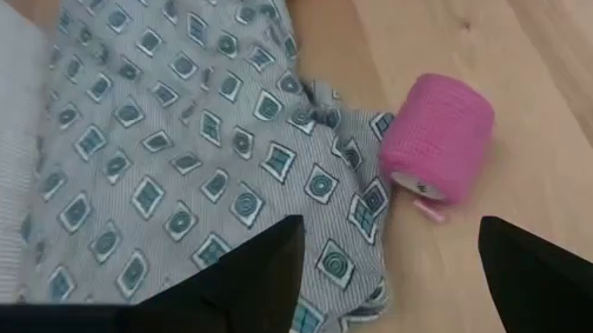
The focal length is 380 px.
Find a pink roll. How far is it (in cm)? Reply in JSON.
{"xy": [439, 140], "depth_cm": 18.0}
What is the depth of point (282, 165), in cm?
20.0
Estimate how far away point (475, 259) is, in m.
0.199
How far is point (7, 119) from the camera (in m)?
0.274
